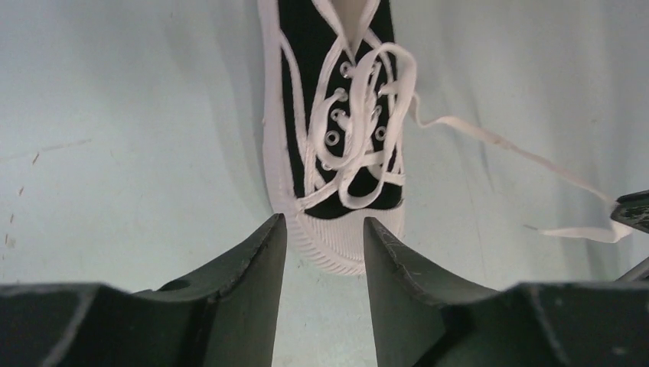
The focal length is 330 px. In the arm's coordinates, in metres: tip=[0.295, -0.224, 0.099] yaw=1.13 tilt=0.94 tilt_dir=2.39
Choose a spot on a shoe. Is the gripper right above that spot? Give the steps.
Shoe: at (341, 95)
Spot straight below the gripper: (275, 209)
Offset right in the picture ≈ 0.023 m
Offset up in the picture ≈ 0.066 m
Picture right, in the arm's axes = (cos(yaw), sin(yaw)) = (cos(1.13), sin(1.13)) = (0.427, 0.904)
Picture up, in the arm's axes = (-sin(yaw), cos(yaw)) = (-0.904, 0.427)
Move = offset right * picture right + offset up * picture up = 0.023 * (0.427, 0.904) + 0.066 * (-0.904, 0.427) = (-0.050, 0.049) m
Target = tip + move = (0.295, -0.224) + (-0.050, 0.049) = (0.245, -0.175) m
Length of the move = sqrt((-0.050)^2 + 0.049^2) = 0.070 m
Lined up (within 0.02 m)? 0.070 >= 0.02, so no
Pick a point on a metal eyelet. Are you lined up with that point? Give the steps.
Metal eyelet: at (332, 138)
Spot straight below the gripper: (275, 209)
Offset right in the picture ≈ 0.026 m
Offset up in the picture ≈ 0.045 m
Picture right, in the arm's axes = (cos(yaw), sin(yaw)) = (cos(1.13), sin(1.13)) = (0.427, 0.904)
Picture up, in the arm's axes = (-sin(yaw), cos(yaw)) = (-0.904, 0.427)
Move = offset right * picture right + offset up * picture up = 0.026 * (0.427, 0.904) + 0.045 * (-0.904, 0.427) = (-0.030, 0.043) m
Target = tip + move = (0.295, -0.224) + (-0.030, 0.043) = (0.265, -0.181) m
Length of the move = sqrt((-0.030)^2 + 0.043^2) = 0.052 m
Lined up (within 0.02 m)? 0.052 >= 0.02, so no
